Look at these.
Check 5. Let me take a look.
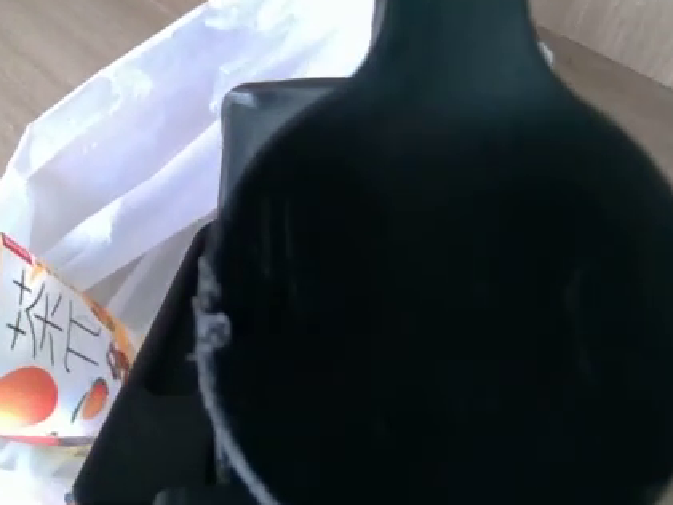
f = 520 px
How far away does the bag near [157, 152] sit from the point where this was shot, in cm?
Depth: 28.7 cm.
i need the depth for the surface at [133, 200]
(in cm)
Maybe 27.2 cm.
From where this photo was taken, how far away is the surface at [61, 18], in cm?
38.7 cm from the camera.
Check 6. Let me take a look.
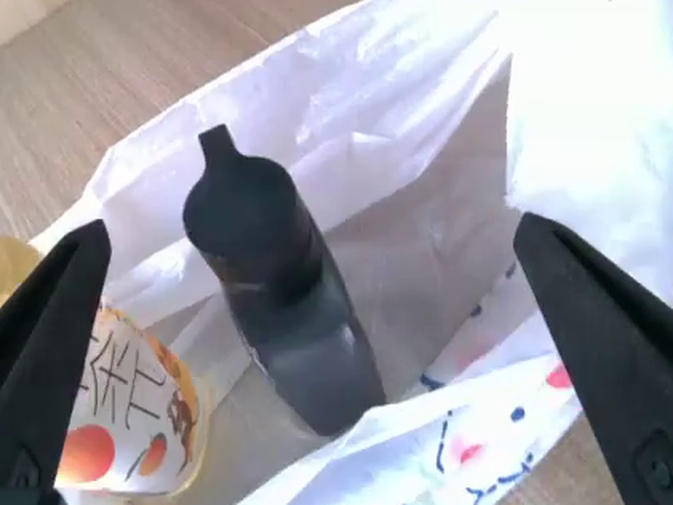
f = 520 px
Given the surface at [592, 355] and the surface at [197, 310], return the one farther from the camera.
Probably the surface at [197, 310].
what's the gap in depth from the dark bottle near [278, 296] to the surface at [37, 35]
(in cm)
I'd say 26.7 cm.
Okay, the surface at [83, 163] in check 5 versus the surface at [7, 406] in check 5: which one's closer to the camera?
The surface at [7, 406] in check 5.
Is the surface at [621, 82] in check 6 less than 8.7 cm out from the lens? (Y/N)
N
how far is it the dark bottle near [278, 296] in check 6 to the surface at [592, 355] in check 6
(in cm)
It comes to 7.8 cm.
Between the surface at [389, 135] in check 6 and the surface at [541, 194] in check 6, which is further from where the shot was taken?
The surface at [389, 135] in check 6 is the more distant one.
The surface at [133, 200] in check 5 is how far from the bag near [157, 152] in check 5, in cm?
Looks like 3.3 cm.
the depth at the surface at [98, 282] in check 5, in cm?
Depth: 26.8 cm.
